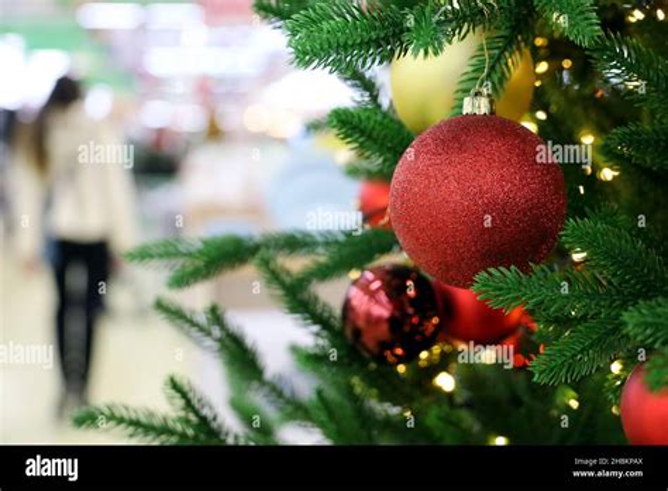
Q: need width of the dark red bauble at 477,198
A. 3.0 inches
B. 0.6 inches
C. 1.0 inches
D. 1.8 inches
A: A. 3.0 inches
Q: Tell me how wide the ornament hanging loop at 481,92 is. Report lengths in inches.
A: 0.3 inches
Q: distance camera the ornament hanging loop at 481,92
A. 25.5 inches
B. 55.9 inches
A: A. 25.5 inches
